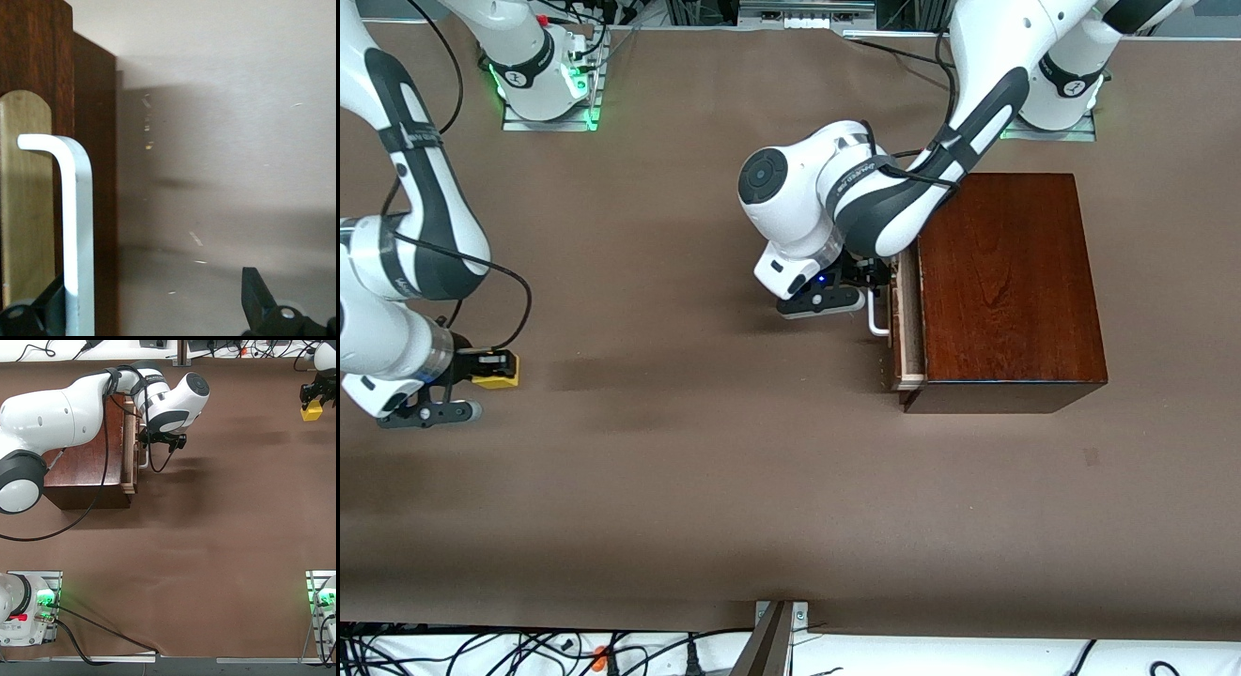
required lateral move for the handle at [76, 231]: left
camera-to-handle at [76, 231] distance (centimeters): 12.1
